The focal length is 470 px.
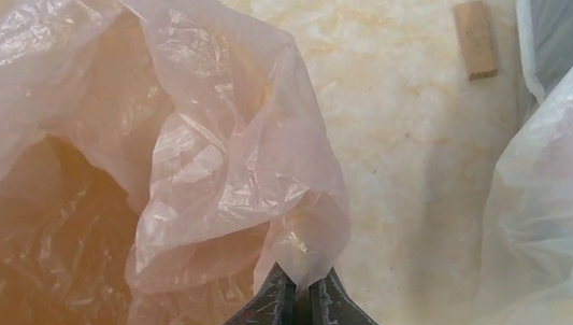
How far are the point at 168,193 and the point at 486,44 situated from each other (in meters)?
0.39

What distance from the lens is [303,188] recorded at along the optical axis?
124 millimetres

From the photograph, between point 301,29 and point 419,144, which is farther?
point 301,29

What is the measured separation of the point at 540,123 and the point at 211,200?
0.687ft

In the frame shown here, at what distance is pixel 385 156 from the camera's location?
1.436 feet

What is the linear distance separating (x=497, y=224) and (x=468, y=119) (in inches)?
6.66

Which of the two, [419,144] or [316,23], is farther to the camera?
[316,23]

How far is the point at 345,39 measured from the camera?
48.5 cm

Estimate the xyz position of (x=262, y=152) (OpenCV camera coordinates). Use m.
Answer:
(-0.006, -0.003, 0.132)

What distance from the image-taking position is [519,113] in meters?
0.42

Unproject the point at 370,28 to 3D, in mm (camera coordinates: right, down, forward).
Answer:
(87, -136, 482)

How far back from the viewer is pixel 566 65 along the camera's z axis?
0.898 ft

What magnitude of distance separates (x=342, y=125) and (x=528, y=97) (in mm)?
181

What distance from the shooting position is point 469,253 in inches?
15.54

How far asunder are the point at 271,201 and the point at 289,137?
1.9cm

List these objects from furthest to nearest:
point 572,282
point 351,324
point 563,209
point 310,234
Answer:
1. point 563,209
2. point 572,282
3. point 310,234
4. point 351,324

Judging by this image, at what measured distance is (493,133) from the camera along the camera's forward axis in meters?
0.42

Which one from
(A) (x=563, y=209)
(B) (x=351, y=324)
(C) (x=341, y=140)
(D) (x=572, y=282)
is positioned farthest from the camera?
(C) (x=341, y=140)

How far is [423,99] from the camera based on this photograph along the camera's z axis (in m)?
0.45

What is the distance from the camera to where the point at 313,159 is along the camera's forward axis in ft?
0.42

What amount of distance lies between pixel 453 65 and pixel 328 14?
140 millimetres

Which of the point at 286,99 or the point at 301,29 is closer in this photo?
the point at 286,99

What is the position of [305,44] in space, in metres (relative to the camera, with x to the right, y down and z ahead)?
(0.021, -0.121, 0.493)
